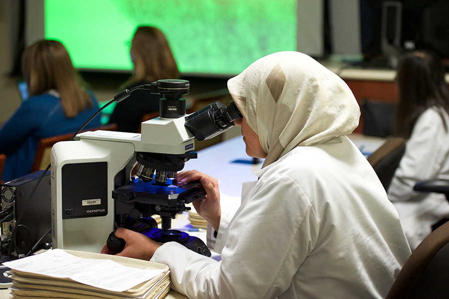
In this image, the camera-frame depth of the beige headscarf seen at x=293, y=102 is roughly 4.2 ft.
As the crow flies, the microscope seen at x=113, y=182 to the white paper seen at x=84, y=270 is 0.7 ft.
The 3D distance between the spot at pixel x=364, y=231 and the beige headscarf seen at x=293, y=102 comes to 0.9 ft.
